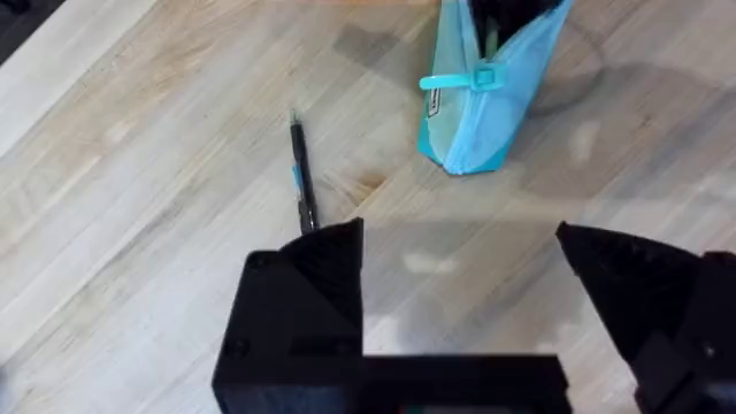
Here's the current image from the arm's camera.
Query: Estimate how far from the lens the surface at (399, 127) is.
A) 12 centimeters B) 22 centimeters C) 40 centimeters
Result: C) 40 centimeters
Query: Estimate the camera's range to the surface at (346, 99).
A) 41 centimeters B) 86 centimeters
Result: A) 41 centimeters
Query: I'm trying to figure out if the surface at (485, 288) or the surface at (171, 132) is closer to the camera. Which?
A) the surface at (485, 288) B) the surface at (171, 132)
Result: A) the surface at (485, 288)
